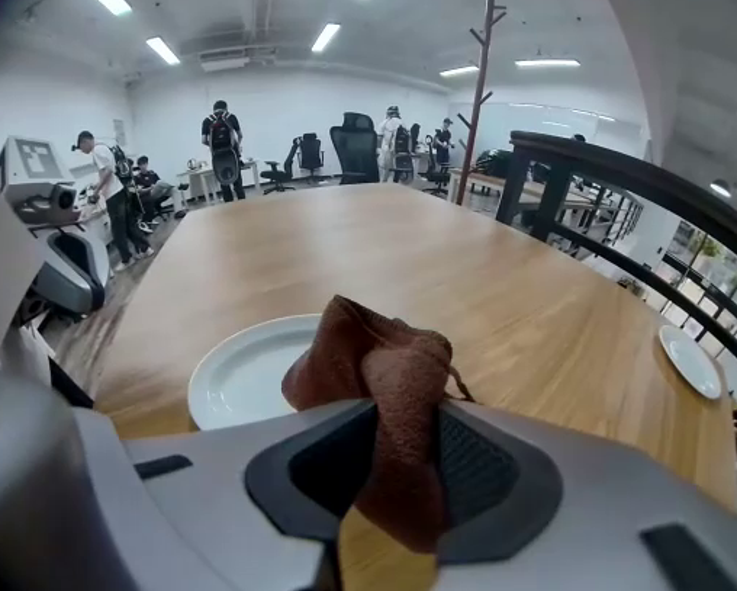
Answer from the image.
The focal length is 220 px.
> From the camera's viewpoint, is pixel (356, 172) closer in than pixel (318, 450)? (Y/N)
N
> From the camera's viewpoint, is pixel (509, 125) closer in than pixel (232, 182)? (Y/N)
N
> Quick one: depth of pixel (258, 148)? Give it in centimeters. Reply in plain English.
Depth: 412 cm.
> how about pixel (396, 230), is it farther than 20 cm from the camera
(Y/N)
Y
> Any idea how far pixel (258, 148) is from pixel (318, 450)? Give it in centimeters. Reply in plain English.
571 cm
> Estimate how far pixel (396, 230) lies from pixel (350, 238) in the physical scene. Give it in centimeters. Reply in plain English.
approx 10 cm
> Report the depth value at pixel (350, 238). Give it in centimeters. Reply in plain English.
40 cm.
